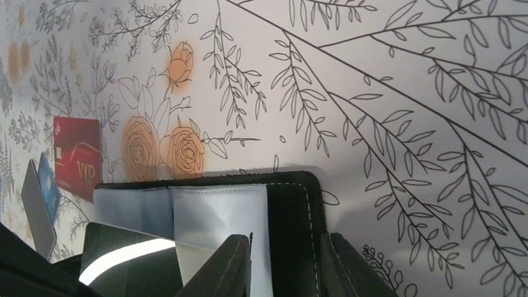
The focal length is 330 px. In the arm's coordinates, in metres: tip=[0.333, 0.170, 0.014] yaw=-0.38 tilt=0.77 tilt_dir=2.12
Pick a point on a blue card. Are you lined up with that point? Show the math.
Blue card: pixel (51, 193)
Spot straight below the gripper: (296, 248)
Offset right in the image ≈ -0.251 m
Offset up in the image ≈ -0.013 m, after correcting for the viewing angle (in raw pixels, the point is above the landing spot)
Image right, in the arm's axes = (cos(yaw), sin(yaw)) = (cos(-0.38), sin(-0.38)) = (0.929, -0.371)
Image up, in the arm's axes = (-sin(yaw), cos(yaw)) = (0.371, 0.929)
Move = offset right · image right + offset up · image up = -0.251 · (0.929, -0.371) + (-0.013) · (0.371, 0.929) = (-0.238, 0.081) m
New position = tip + move = (0.333, 0.170) + (-0.238, 0.081) = (0.095, 0.251) m
Length of the move = √((-0.238)² + 0.081²) = 0.251 m
Lined up (within 0.02 m)? 0.251 ≥ 0.02, so no
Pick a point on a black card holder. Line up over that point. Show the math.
Black card holder: pixel (294, 193)
Spot straight below the gripper: (296, 248)
Offset right in the image ≈ -0.001 m
Offset up in the image ≈ 0.016 m
Image right, in the arm's axes = (cos(yaw), sin(yaw)) = (cos(-0.38), sin(-0.38)) = (0.929, -0.371)
Image up, in the arm's axes = (-sin(yaw), cos(yaw)) = (0.371, 0.929)
Move = offset right · image right + offset up · image up = -0.001 · (0.929, -0.371) + 0.016 · (0.371, 0.929) = (0.005, 0.015) m
New position = tip + move = (0.333, 0.170) + (0.005, 0.015) = (0.338, 0.185) m
Length of the move = √(0.005² + 0.015²) = 0.016 m
Lined up already (within 0.02 m)? 0.016 < 0.02, so yes
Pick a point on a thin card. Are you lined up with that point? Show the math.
Thin card: pixel (78, 158)
Spot straight below the gripper: (296, 248)
Offset right in the image ≈ -0.189 m
Offset up in the image ≈ 0.018 m
Image right, in the arm's axes = (cos(yaw), sin(yaw)) = (cos(-0.38), sin(-0.38)) = (0.929, -0.371)
Image up, in the arm's axes = (-sin(yaw), cos(yaw)) = (0.371, 0.929)
Move = offset right · image right + offset up · image up = -0.189 · (0.929, -0.371) + 0.018 · (0.371, 0.929) = (-0.169, 0.087) m
New position = tip + move = (0.333, 0.170) + (-0.169, 0.087) = (0.164, 0.257) m
Length of the move = √((-0.169)² + 0.087²) = 0.190 m
Lined up (within 0.02 m)? 0.190 ≥ 0.02, so no
